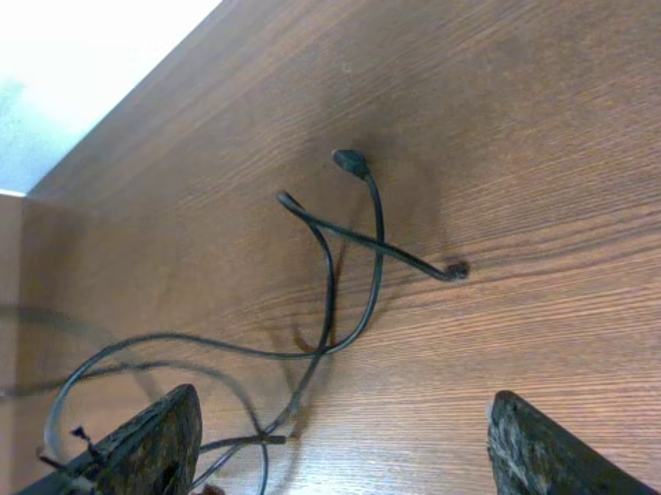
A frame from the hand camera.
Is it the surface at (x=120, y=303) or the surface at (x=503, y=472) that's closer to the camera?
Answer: the surface at (x=503, y=472)
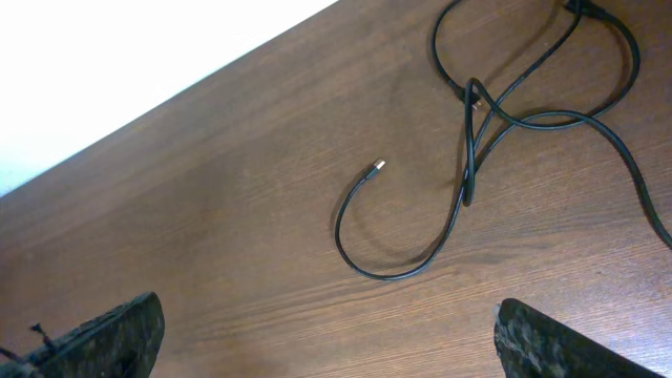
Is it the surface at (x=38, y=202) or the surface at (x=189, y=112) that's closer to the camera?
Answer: the surface at (x=189, y=112)
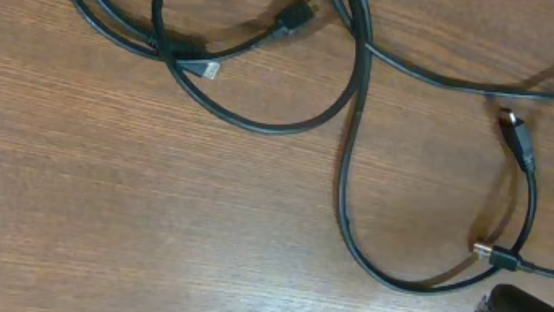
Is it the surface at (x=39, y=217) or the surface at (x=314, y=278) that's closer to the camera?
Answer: the surface at (x=39, y=217)
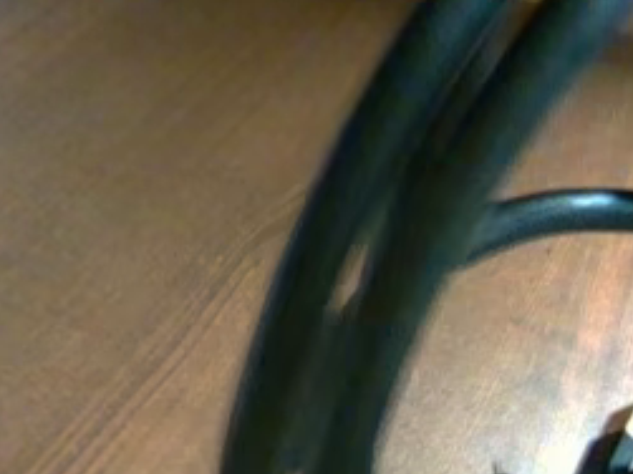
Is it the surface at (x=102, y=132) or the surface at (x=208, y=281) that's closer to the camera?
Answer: the surface at (x=208, y=281)
